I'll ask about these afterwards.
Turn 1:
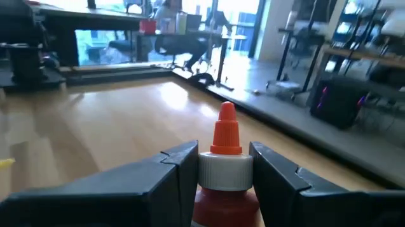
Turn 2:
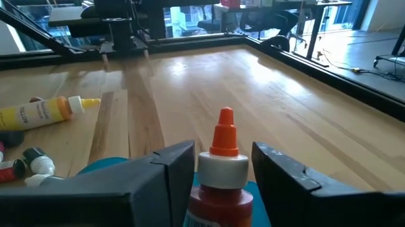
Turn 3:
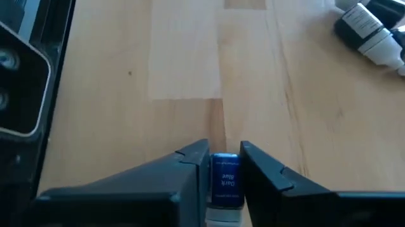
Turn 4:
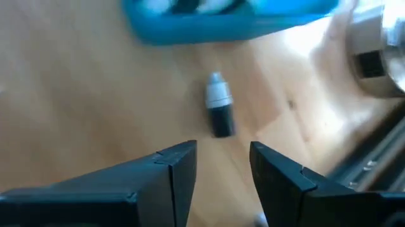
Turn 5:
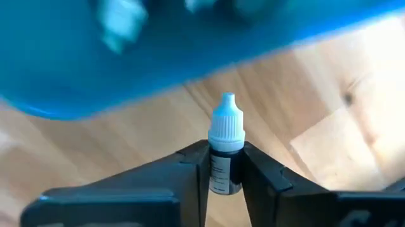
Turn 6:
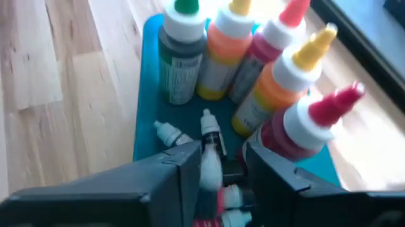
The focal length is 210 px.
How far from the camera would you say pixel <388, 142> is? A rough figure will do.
Approximately 24 cm.
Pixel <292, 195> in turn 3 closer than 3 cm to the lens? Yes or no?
No.
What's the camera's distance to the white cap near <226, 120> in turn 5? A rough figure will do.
The white cap near <226, 120> in turn 5 sits about 9 cm away.
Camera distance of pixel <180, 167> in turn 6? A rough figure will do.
About 7 cm.
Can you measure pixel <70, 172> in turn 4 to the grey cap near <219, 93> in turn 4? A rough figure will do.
Close to 12 cm.
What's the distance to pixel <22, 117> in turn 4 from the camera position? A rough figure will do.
About 13 cm from the camera.
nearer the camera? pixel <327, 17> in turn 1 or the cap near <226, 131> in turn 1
The cap near <226, 131> in turn 1 is nearer.
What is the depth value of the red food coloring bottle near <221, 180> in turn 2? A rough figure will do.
I'd estimate 9 cm.
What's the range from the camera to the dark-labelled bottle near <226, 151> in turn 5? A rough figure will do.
9 cm or so.
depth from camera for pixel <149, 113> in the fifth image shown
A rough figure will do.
It's roughly 13 cm from the lens.
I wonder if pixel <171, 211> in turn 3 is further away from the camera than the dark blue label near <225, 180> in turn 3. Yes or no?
No.
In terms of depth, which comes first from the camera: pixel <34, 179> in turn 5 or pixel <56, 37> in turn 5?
The nearer one is pixel <56, 37> in turn 5.
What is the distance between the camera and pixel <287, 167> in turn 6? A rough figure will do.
Roughly 7 cm from the viewpoint.
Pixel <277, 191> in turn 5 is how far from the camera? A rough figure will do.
Around 6 cm.
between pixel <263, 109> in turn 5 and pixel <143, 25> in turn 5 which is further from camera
Pixel <263, 109> in turn 5 is further.
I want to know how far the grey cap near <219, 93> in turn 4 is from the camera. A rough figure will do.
Somewhere near 17 cm.
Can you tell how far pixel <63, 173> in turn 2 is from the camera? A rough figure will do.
About 22 cm.
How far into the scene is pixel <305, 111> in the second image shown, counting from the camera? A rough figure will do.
Pixel <305, 111> in the second image shown sits about 32 cm away.
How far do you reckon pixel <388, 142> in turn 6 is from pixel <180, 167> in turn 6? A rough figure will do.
roughly 29 cm
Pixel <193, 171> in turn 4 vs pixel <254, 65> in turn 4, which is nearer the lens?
Pixel <193, 171> in turn 4, it seems.
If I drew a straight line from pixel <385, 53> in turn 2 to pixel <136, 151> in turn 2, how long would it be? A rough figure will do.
Around 423 cm.
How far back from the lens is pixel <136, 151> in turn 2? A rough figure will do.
25 cm, roughly.
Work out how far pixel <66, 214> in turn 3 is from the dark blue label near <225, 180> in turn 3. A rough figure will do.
They're about 6 cm apart.
